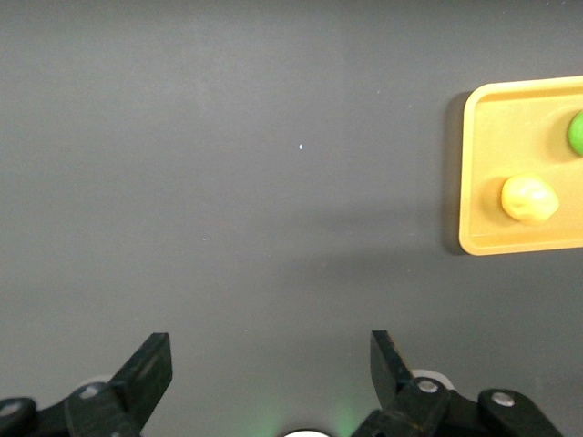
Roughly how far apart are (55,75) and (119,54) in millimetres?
103

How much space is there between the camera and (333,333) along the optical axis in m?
0.633

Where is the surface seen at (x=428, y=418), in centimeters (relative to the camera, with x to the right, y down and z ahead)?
(3.5, 5.1, 9.1)

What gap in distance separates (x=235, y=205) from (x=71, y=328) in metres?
0.376

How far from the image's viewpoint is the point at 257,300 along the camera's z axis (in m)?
0.616

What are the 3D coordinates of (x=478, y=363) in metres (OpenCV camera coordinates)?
(0.343, 0.263, 0.651)

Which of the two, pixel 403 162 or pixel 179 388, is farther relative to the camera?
pixel 179 388

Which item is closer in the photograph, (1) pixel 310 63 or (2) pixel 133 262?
(1) pixel 310 63

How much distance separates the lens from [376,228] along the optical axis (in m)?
0.585

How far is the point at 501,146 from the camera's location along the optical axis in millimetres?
551

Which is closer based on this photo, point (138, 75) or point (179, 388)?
point (138, 75)

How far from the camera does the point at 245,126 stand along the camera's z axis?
1.778 ft

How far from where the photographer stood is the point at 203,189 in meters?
0.566

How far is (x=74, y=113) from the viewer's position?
53.4 cm

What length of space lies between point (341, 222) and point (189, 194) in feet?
0.823

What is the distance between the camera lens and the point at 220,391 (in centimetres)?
66.1

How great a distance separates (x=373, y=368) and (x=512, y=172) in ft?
1.777
